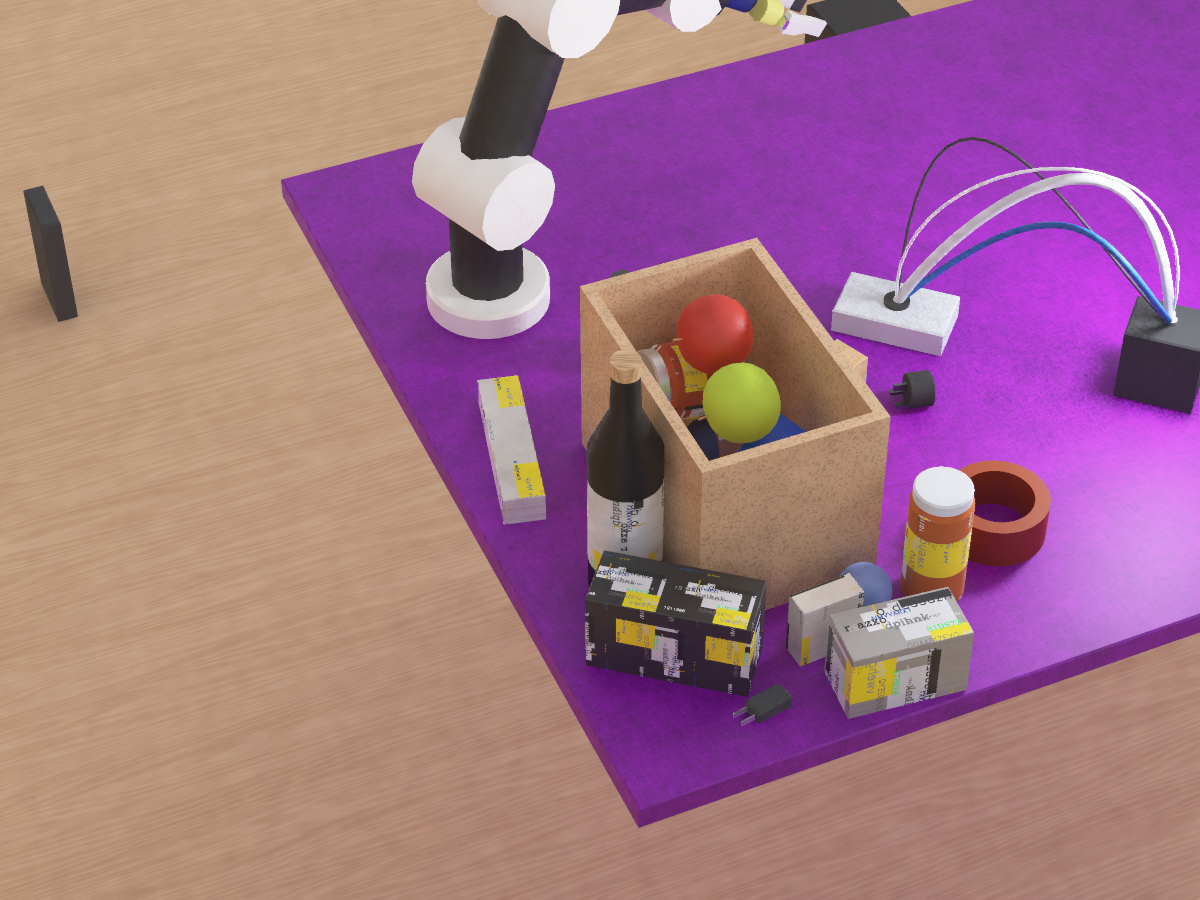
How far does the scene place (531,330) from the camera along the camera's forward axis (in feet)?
9.70

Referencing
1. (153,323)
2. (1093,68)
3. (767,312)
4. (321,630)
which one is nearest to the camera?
(767,312)

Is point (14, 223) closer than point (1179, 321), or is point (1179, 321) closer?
point (1179, 321)

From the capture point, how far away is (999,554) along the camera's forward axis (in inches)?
105.18

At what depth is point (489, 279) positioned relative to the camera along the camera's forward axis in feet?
9.58

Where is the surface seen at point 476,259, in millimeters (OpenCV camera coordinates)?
(-137, -211, 2901)

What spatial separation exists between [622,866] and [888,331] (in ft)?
3.25

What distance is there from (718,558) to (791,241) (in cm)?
63.1

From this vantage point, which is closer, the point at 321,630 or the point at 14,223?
the point at 321,630

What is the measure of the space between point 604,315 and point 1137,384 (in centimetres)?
62.2

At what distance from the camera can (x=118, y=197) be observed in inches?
182.73

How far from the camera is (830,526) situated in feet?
8.52

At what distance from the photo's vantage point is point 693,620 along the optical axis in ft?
8.21

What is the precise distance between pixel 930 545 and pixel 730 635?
9.01 inches

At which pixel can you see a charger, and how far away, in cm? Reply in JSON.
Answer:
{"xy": [915, 390], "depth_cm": 283.3}

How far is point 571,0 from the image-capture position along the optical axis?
273.3 centimetres

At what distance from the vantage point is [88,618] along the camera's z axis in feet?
12.79

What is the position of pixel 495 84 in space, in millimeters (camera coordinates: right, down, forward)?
(-112, -391, 2797)
